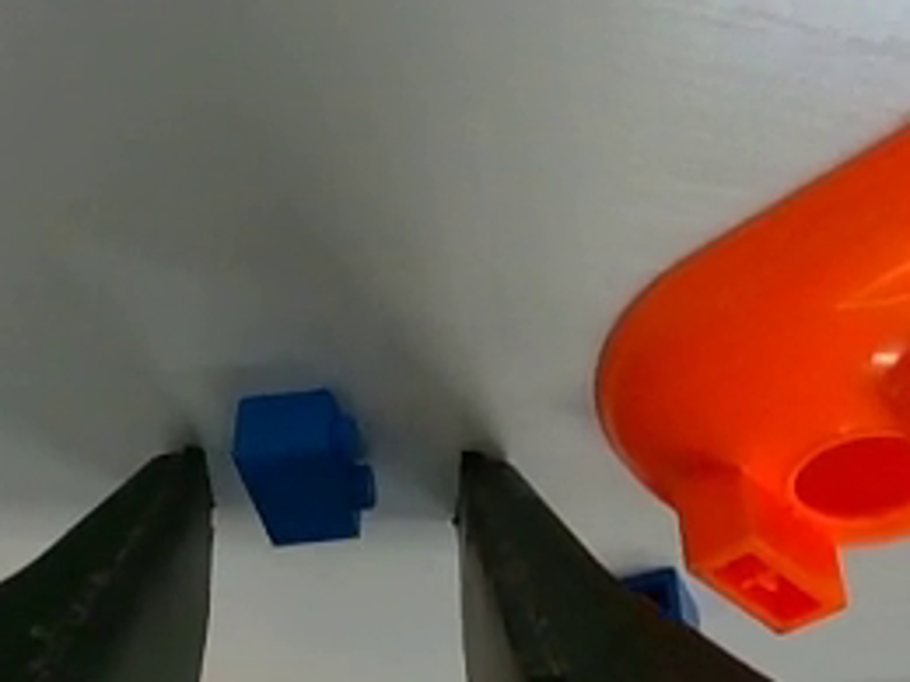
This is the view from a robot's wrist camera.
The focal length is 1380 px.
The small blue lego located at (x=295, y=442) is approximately 0.5 inches in width.
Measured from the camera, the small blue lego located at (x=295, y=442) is 5.4 inches away.
